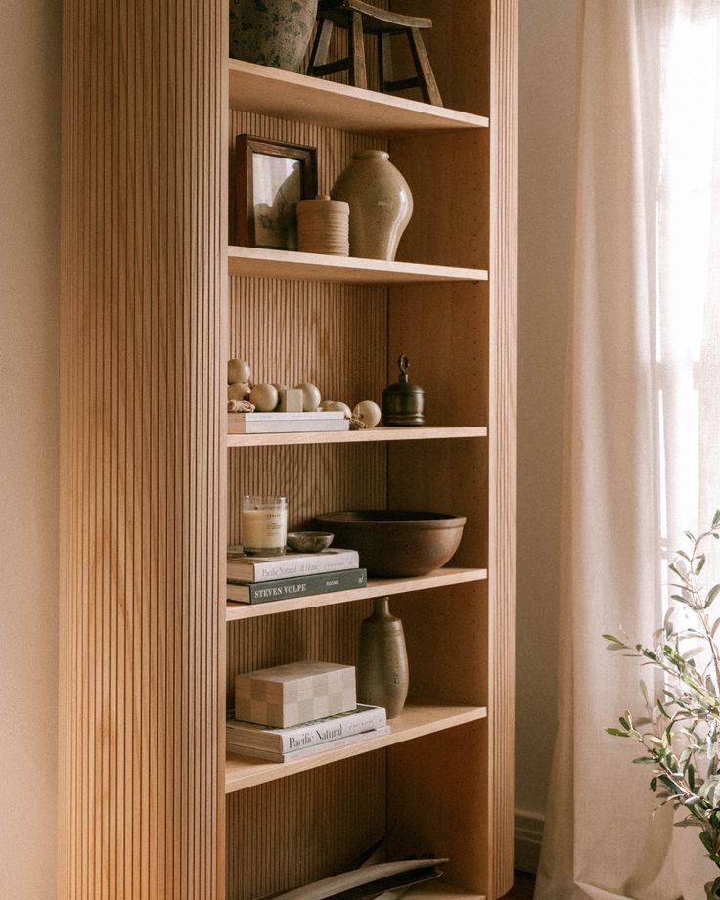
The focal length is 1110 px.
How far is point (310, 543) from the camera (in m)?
2.203
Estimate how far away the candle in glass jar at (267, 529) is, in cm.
213.1
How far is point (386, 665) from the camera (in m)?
2.383
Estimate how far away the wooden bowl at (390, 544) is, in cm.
231.2
